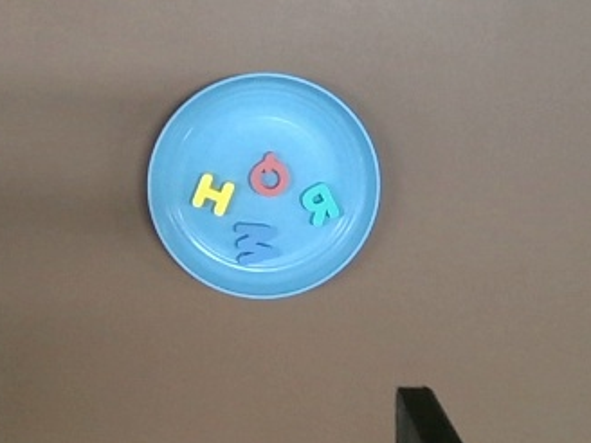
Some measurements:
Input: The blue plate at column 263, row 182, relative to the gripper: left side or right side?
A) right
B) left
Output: A
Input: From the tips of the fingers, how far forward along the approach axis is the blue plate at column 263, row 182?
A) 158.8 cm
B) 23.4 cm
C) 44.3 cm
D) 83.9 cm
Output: C
